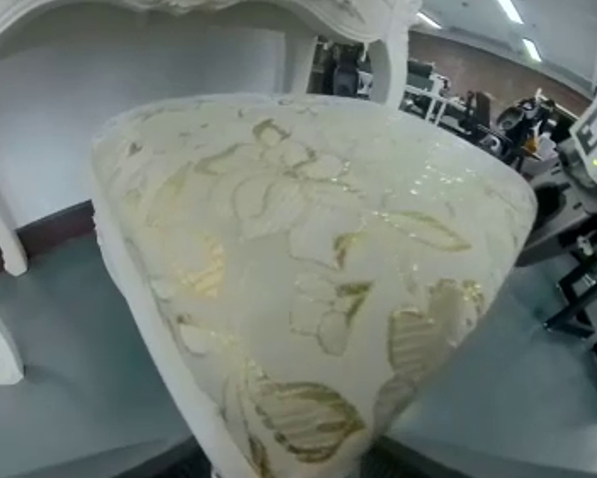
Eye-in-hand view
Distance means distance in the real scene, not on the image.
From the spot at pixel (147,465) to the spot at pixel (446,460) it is 8.5 cm.
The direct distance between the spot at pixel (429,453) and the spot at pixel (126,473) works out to 8.6 cm.
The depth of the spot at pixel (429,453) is 5.3 cm.
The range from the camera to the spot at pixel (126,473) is 4.0 cm.
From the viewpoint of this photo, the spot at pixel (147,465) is 4.6 cm away.
